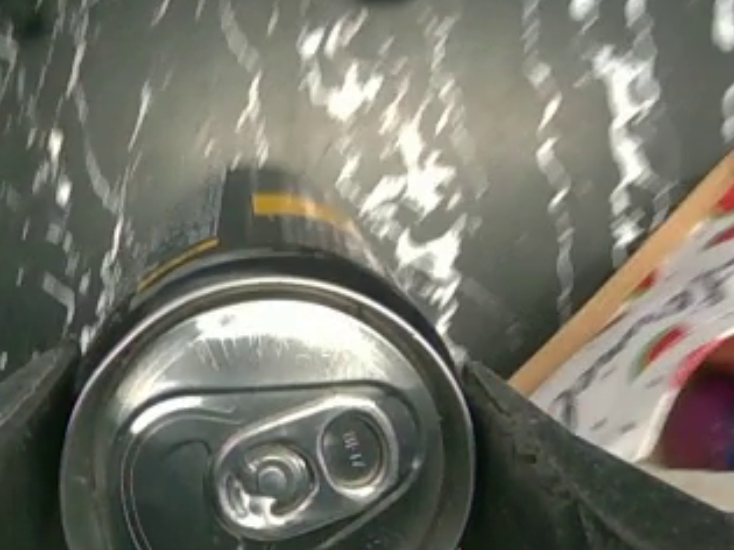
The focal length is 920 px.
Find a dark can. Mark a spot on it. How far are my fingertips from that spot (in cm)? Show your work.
Where the fingertips would meet: pixel (267, 381), depth ~ 14.9 cm
Dark can: pixel (266, 450), depth ~ 11.7 cm
Forward = object depth - fingertip depth = 11.7 - 14.9 = -3.2 cm
Right of the fingertips ~ 0.0 cm
Down from the fingertips ~ 0.5 cm
Distance = sqrt(forward**2 + right**2 + down**2) = sqrt((-3.2)**2 + 0.0**2 + 0.5**2) = 3.2 cm
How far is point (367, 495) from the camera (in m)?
0.12
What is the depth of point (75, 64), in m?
0.41
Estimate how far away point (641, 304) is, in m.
0.38
